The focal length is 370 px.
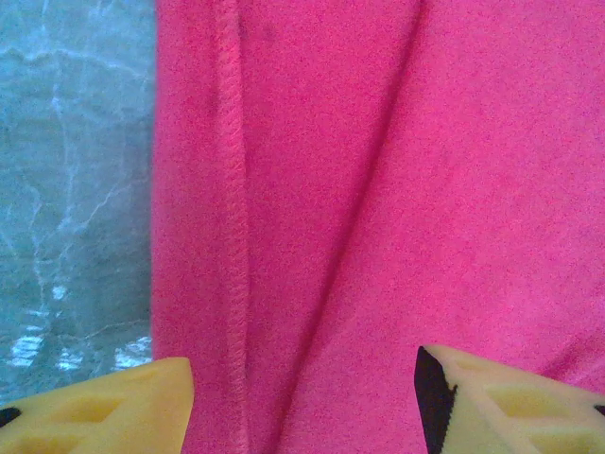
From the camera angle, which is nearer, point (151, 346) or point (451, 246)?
point (151, 346)

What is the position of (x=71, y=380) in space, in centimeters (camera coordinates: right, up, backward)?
(-6.8, -4.6, -11.0)

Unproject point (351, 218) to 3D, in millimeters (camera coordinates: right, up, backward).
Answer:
(18, 3, -126)

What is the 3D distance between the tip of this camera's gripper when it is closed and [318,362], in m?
0.041

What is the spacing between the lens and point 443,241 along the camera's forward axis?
0.137m

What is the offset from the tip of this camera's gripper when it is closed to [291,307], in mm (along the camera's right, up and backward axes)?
(-3, 8, -31)

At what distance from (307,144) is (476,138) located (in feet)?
0.207

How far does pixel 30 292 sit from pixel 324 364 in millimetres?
94

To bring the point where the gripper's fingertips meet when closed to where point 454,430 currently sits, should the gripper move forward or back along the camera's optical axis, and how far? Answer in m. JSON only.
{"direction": "back", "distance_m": 0.022}

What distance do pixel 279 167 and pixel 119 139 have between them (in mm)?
45

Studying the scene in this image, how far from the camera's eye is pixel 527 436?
2.17 inches

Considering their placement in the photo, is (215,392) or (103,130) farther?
(215,392)

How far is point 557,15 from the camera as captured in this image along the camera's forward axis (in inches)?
5.14

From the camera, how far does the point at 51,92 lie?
93 millimetres

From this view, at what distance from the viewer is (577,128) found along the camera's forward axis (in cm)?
14.4

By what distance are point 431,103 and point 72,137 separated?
109 mm

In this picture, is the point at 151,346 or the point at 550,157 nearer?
the point at 151,346

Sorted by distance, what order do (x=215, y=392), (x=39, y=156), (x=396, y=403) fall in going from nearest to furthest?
(x=39, y=156) → (x=215, y=392) → (x=396, y=403)

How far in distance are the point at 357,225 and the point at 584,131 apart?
4.01 inches

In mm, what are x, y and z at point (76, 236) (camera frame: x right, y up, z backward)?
(-61, -2, -102)

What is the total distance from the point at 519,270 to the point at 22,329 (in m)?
0.175

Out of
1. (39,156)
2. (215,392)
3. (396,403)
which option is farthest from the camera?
(396,403)

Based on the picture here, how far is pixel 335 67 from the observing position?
0.368 feet

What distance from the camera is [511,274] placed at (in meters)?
0.150

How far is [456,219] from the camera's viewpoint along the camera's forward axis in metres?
0.136

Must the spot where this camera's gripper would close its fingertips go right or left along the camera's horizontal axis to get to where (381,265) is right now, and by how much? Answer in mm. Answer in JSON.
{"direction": "right", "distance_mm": 28}

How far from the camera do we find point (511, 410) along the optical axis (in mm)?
72
